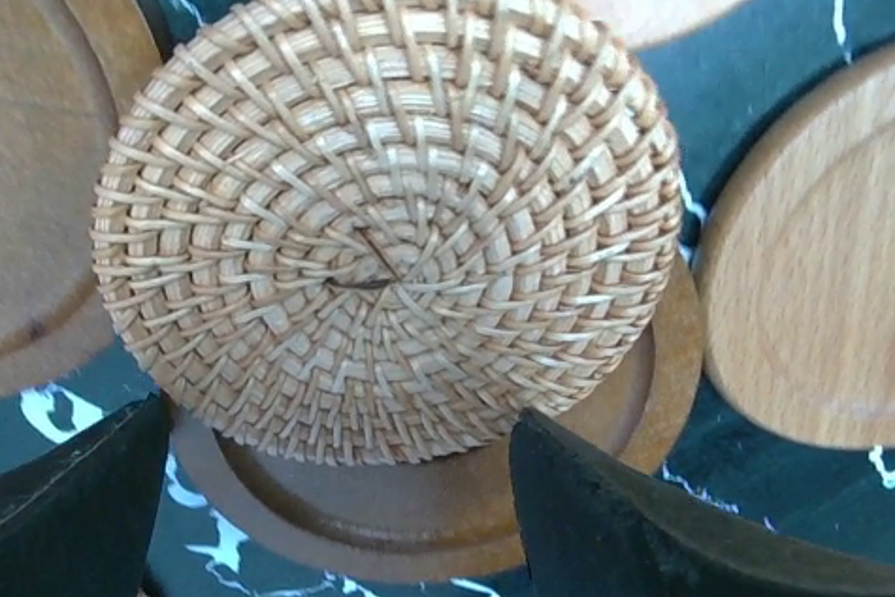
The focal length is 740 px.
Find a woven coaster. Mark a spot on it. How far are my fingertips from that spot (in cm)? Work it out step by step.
Where the fingertips would meet: pixel (333, 422), depth ≈ 14.9 cm
Woven coaster: pixel (390, 209), depth ≈ 11.7 cm
Ahead = object depth - fingertip depth = 11.7 - 14.9 = -3.2 cm
Right of the fingertips ≈ 0.9 cm
Down from the fingertips ≈ -3.8 cm
Distance = √(ahead² + right² + down²) = √((-3.2)² + 0.9² + (-3.8)²) = 5.0 cm
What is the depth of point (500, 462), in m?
0.170
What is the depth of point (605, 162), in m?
0.109
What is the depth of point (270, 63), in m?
0.102
